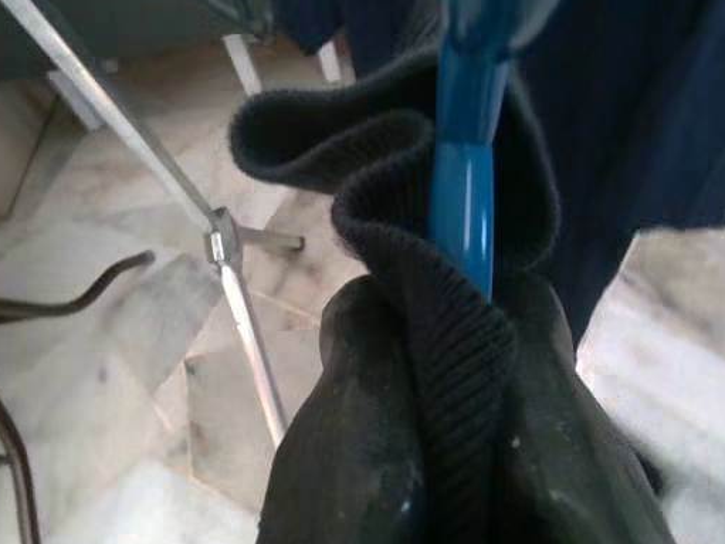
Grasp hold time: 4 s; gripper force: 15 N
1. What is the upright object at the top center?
A shiny blue plastic piece
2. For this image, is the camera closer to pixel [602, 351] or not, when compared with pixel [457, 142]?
no
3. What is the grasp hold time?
The grasp hold time is 4 s.
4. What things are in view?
Dark ribbed fabric, blue plastic piece, metal rack bars, gripper fingers, stone-tiled floor
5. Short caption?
Ribbed dark fabric held by a gripper
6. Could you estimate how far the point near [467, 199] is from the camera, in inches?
I'd estimate 2.7 in.
